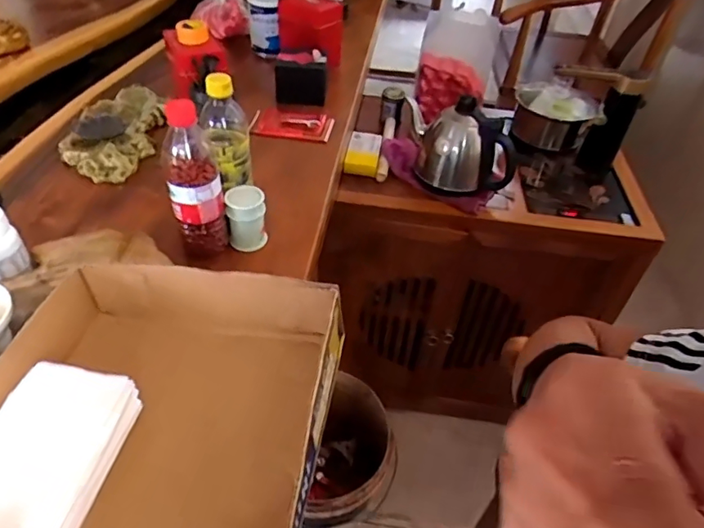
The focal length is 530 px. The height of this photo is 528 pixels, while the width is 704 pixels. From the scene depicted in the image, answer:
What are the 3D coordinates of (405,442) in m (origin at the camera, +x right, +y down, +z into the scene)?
(0.137, 0.454, 1.345)

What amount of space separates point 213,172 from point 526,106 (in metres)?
0.754

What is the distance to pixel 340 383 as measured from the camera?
3.651ft

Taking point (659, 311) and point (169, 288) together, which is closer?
point (169, 288)

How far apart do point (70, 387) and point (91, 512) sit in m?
0.104

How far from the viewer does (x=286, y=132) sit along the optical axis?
97.2cm

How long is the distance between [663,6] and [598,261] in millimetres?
1546

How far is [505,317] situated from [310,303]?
78.3 centimetres

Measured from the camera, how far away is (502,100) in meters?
1.759

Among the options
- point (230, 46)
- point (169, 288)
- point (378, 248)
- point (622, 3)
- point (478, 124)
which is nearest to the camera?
point (169, 288)

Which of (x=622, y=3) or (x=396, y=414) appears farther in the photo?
(x=622, y=3)

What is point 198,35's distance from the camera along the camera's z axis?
2.956ft

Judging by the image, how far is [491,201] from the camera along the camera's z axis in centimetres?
97.3

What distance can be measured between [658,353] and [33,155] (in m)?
0.894

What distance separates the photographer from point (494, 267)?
1011 millimetres

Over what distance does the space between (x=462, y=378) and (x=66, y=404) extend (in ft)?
3.449

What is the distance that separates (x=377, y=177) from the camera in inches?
39.91

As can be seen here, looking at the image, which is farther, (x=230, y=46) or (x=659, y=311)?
(x=659, y=311)

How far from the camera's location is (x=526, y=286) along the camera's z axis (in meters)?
1.043

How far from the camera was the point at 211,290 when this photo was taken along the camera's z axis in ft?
1.715

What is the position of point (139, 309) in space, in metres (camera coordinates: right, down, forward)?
(-0.227, 0.048, 0.565)

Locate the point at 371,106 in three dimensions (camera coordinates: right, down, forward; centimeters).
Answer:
(4.8, -38.1, 128.1)

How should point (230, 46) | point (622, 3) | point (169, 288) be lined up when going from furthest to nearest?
1. point (622, 3)
2. point (230, 46)
3. point (169, 288)
